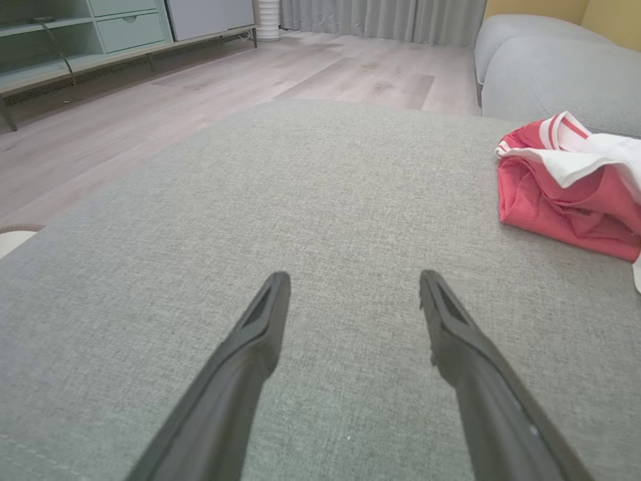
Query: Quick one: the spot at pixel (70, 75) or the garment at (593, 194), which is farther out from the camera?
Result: Looks like the spot at pixel (70, 75).
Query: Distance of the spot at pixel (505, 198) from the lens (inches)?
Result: Looks like 8.4 inches.
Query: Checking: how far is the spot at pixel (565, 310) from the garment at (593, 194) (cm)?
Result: ~6.8 centimeters
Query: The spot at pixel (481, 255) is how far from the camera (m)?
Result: It's roughly 0.186 meters from the lens.
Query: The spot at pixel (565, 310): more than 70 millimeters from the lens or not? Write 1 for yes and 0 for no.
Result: 1
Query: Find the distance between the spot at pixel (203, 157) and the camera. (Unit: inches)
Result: I'd estimate 12.4 inches.
